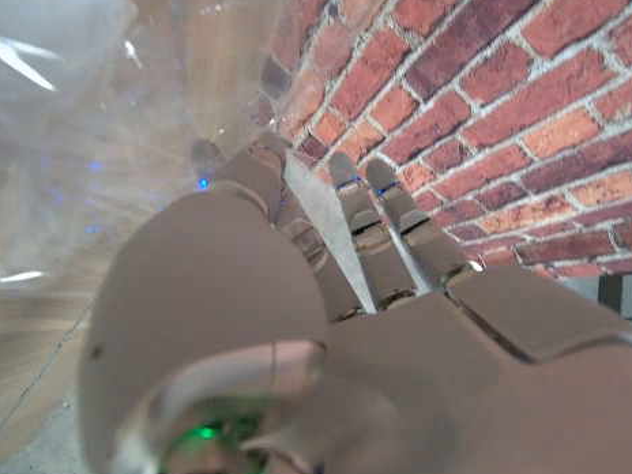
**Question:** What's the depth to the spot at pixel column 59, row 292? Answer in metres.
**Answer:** 0.298

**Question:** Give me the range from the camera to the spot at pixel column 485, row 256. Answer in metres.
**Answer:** 0.789

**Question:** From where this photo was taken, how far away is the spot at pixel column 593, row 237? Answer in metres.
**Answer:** 0.591

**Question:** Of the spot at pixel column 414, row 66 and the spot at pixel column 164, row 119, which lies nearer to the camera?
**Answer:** spot at pixel column 164, row 119

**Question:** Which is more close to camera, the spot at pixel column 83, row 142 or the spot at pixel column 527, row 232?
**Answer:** spot at pixel column 83, row 142

